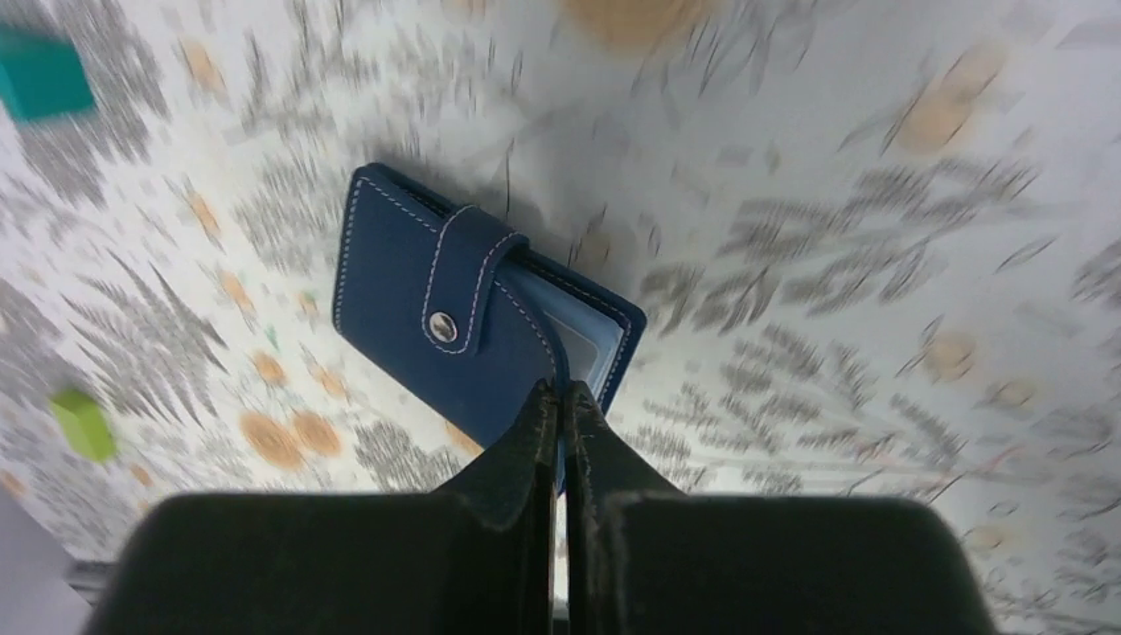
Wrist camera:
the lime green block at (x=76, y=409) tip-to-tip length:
5.4cm
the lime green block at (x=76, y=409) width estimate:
2.9cm
